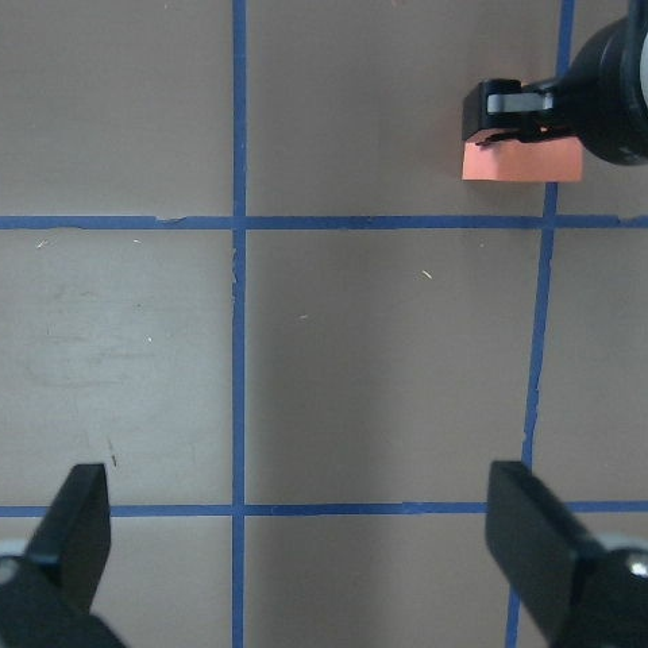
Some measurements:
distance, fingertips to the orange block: 368 millimetres
